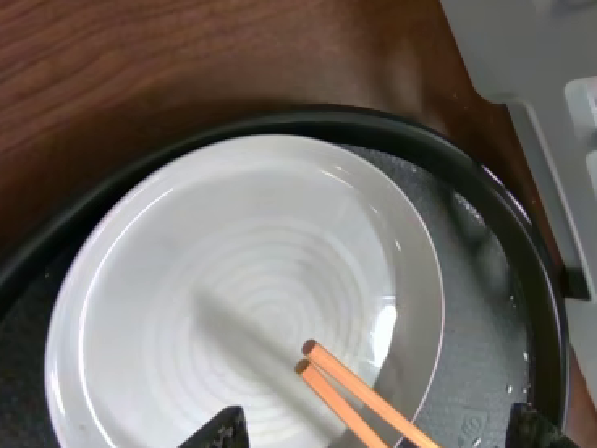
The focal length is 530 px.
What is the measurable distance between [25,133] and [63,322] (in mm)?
74

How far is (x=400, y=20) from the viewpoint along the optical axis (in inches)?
11.07

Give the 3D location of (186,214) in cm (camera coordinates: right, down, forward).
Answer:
(-4.7, -0.4, 23.5)

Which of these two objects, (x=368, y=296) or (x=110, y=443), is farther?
(x=368, y=296)

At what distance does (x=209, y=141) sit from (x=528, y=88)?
17.1 cm

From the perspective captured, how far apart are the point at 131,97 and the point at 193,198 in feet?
0.156

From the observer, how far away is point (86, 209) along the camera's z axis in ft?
0.688

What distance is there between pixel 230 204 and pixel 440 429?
19.4cm

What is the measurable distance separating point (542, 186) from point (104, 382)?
260 mm

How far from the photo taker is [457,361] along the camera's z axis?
314mm

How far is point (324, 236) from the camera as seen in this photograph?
10.41 inches

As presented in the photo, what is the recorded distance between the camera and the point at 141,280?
231 mm

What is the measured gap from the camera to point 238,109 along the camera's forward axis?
250 millimetres

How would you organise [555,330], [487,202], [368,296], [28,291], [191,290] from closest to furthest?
[28,291] < [191,290] < [368,296] < [487,202] < [555,330]

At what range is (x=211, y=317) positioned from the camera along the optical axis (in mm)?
246

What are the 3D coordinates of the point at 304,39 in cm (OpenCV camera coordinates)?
(0.4, -8.9, 26.1)

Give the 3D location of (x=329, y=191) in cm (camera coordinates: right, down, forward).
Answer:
(1.6, -1.6, 25.9)

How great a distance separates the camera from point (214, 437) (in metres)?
0.080

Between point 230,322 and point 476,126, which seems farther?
point 476,126

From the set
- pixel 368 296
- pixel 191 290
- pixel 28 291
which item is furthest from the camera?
pixel 368 296

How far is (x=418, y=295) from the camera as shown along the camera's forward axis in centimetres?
28.0

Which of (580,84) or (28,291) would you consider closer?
(28,291)

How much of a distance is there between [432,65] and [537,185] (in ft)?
0.332
